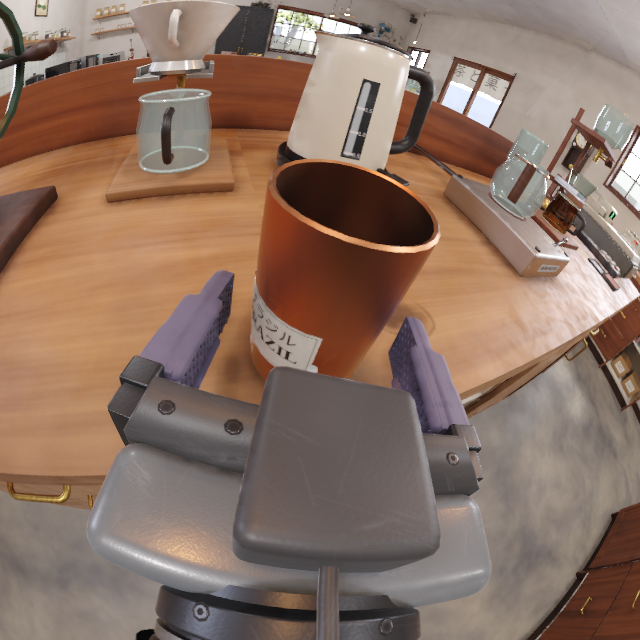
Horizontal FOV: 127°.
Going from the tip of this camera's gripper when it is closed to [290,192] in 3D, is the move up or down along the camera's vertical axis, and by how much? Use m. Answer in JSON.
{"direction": "up", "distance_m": 0.059}

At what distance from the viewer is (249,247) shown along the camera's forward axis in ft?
0.842

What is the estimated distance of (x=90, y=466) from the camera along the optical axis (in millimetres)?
114

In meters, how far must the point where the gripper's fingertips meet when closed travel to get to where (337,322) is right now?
0.044

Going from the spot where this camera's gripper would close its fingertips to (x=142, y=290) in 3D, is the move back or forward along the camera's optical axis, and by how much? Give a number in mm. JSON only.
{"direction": "forward", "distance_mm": 40}

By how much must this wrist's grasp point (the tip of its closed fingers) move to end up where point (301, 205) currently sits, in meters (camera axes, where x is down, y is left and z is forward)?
(-0.057, 0.008, -0.016)

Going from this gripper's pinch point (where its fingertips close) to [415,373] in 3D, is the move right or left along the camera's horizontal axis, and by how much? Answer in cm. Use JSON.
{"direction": "right", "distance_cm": 4.4}

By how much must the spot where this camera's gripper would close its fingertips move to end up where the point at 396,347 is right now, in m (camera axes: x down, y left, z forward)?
(0.018, -0.045, 0.001)

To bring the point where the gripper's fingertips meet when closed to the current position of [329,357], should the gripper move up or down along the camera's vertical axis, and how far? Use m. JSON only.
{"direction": "down", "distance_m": 0.020}

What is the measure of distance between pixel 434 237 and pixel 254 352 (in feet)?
0.390

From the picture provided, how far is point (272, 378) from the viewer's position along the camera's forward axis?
2.08 inches

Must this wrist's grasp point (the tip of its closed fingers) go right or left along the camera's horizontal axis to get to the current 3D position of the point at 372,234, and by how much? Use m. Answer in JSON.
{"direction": "right", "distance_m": 0.031}

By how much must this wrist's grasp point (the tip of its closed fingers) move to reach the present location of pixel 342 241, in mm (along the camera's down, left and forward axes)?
(-21, -9, -72)

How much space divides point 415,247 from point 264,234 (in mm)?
58

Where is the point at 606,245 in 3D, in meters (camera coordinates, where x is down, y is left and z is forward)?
(-0.327, -1.257, 0.792)

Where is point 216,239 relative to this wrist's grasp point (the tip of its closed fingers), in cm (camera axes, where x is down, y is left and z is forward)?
(-7.3, 9.6, 9.6)

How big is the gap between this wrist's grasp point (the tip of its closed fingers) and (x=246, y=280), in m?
0.097

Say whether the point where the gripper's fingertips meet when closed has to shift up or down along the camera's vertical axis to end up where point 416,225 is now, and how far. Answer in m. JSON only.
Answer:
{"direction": "up", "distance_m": 0.042}

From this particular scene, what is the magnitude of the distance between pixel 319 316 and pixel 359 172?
7.9 centimetres

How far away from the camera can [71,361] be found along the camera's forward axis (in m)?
0.147
